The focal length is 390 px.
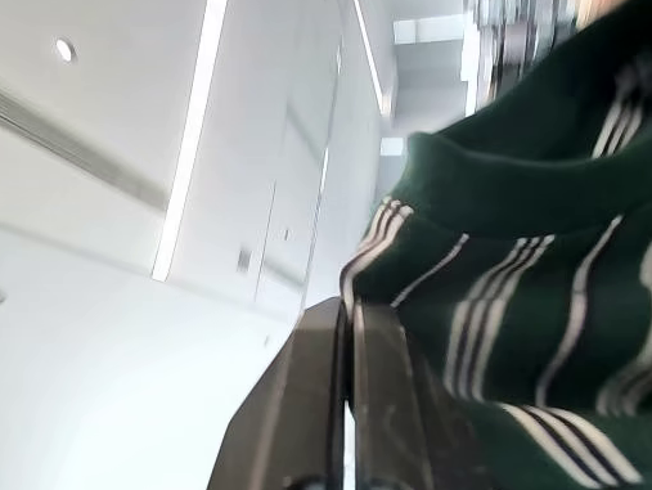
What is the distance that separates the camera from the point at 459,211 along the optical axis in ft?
0.298

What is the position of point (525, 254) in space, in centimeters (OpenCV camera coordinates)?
(4.8, 0.2, 9.3)

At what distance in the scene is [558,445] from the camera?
71 millimetres

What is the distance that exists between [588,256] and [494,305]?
2.5cm

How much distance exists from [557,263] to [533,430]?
40 millimetres

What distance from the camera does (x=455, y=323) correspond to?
0.093m

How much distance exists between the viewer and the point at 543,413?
0.083 meters

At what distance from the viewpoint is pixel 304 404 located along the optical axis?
58 millimetres

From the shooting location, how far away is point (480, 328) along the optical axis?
0.300 ft

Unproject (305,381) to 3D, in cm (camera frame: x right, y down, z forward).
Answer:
(-0.3, 2.2, 6.1)

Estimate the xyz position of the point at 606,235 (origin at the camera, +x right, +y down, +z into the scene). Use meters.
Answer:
(0.066, -0.002, 0.090)

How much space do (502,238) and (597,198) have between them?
0.074 ft

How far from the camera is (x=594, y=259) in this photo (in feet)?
0.299

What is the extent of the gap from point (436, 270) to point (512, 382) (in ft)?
0.107

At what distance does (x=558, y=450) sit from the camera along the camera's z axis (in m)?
0.071

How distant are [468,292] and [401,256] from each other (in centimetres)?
2.0

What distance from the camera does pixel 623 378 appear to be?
0.271 feet

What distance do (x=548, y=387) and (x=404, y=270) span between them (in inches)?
1.73
